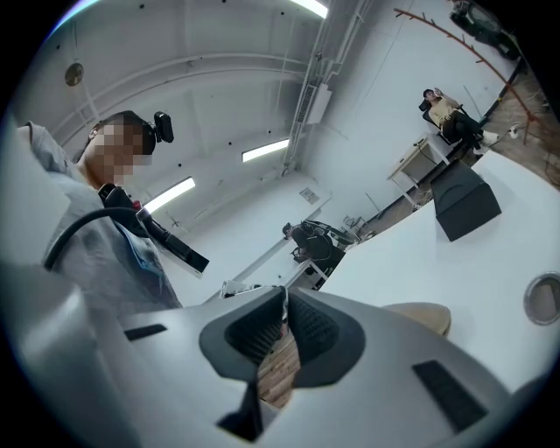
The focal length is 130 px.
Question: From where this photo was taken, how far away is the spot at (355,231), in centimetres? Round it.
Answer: approx. 333 cm

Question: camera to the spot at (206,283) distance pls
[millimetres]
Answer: approx. 2383 mm

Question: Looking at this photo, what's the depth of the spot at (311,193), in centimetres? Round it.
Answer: approx. 404 cm

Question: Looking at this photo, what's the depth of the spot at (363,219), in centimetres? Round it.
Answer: approx. 369 cm

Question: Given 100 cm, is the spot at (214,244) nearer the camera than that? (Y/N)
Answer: N

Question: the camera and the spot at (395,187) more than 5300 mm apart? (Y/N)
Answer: N

